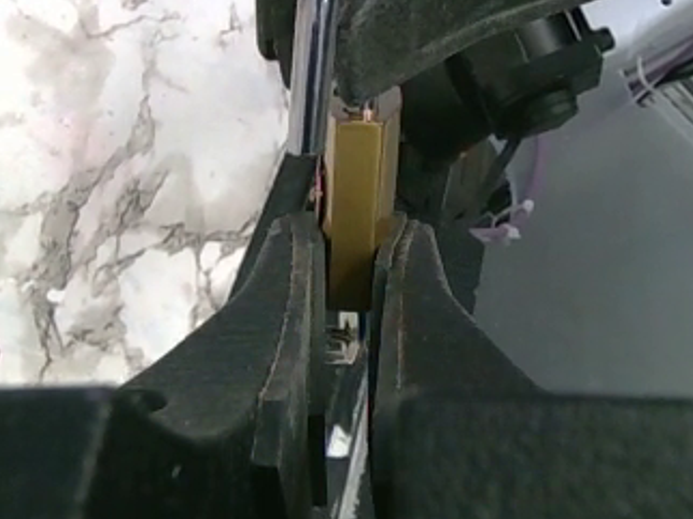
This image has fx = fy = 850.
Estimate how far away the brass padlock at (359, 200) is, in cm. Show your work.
Real span: about 1.1 cm
Endpoints: (323, 198), (392, 202)
Span in pixels = sqrt((392 - 323)^2 + (202 - 198)^2) = 69 px
Distance = focal length * real span / span in pixels = 850 * 1.1 / 69 = 13.6 cm
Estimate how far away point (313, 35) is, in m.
0.110
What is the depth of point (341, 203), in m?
0.130
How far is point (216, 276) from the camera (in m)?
0.408
